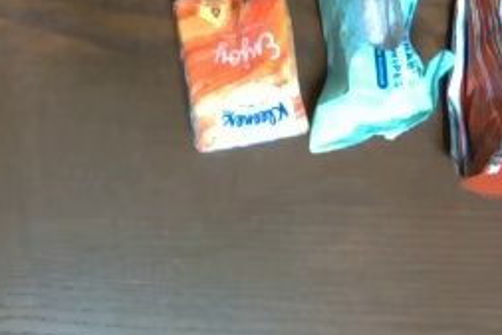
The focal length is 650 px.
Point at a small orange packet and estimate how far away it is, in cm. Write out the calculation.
Position in the image: (233, 16)
Edges: (185, 73), (295, 55)
Size in pixels = √((295 − 185)² + (73 − 55)²) = 111 px
Actual size ≈ 5.0 cm
Depth = focal length × actual size / size in pixels = 650 × 5.0 / 111 = 29.3 cm
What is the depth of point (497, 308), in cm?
33.5
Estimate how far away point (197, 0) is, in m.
0.300
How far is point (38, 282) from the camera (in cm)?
32.3
